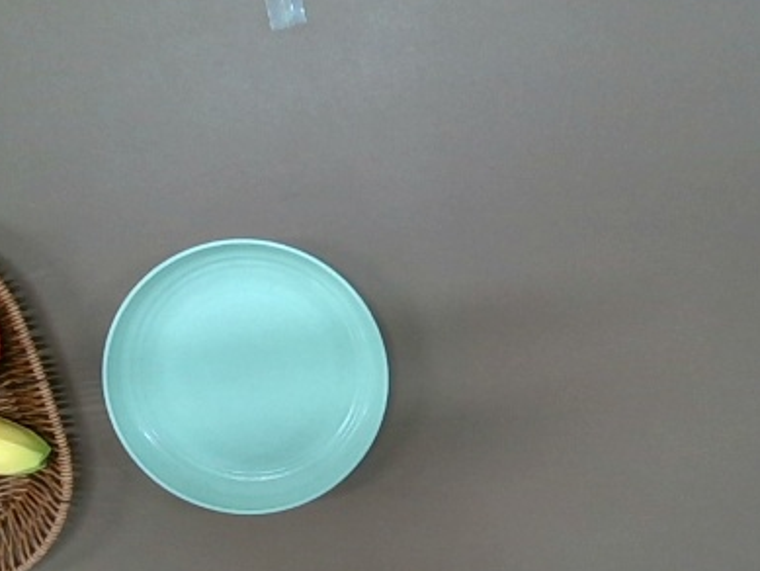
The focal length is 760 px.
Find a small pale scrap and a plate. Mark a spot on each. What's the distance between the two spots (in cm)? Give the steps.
Small pale scrap: at (288, 2), depth ~ 49.7 cm
Plate: at (243, 374), depth ~ 54.8 cm
Difference in the image plane ~ 25.0 cm
Depth difference = 54.8 - 49.7 = 5.1 cm
Straight-line distance = sqrt(difference in the image plane**2 + depth difference**2) = sqrt(25.0**2 + 5.1**2) = 25.5 cm
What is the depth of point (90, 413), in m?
0.556
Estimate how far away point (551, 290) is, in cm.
54.2
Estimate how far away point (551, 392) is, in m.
0.559
